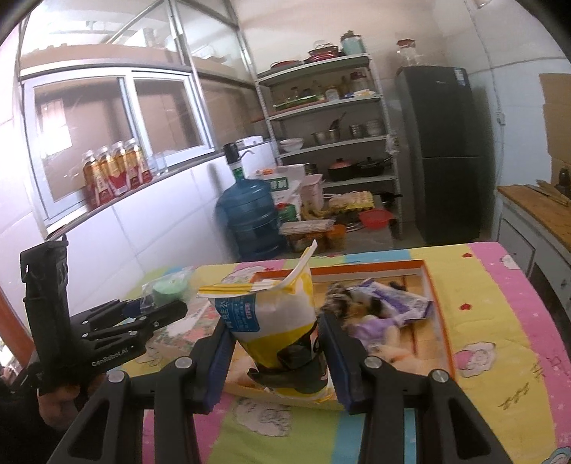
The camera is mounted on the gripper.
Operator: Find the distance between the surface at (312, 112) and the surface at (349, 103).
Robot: 14.0 in
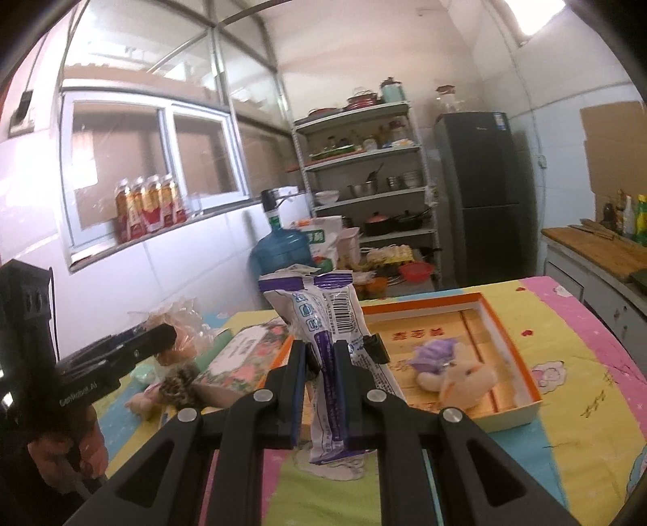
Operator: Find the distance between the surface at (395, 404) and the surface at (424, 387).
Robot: 7.6 in
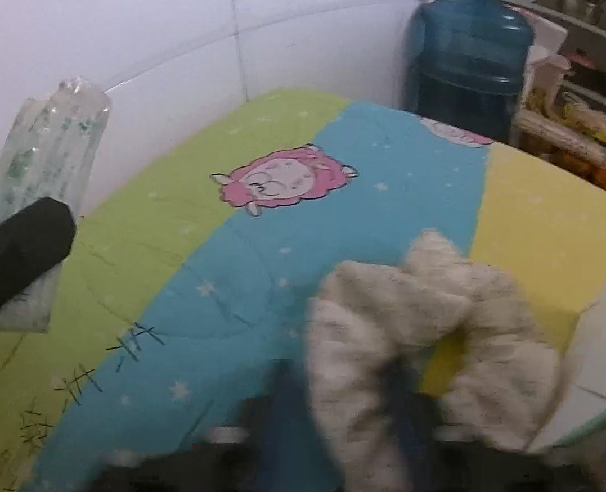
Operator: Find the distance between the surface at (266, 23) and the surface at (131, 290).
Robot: 12.5 in
